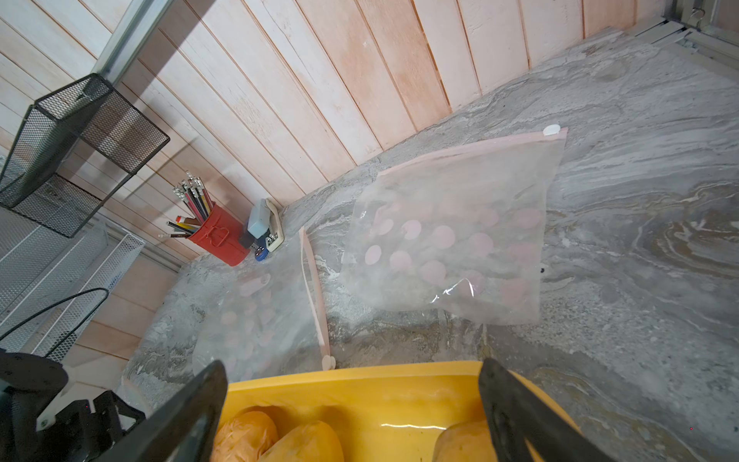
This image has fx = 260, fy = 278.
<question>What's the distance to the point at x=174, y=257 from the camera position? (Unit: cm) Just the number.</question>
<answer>85.8</answer>
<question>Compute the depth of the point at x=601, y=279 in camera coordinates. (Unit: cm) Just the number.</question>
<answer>20.7</answer>
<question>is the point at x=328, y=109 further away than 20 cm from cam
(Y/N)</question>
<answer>Y.</answer>
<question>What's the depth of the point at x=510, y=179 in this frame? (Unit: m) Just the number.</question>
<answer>0.308</answer>
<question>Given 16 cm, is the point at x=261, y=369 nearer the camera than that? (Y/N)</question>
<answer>N.</answer>
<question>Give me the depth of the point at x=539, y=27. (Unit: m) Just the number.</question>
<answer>0.347</answer>
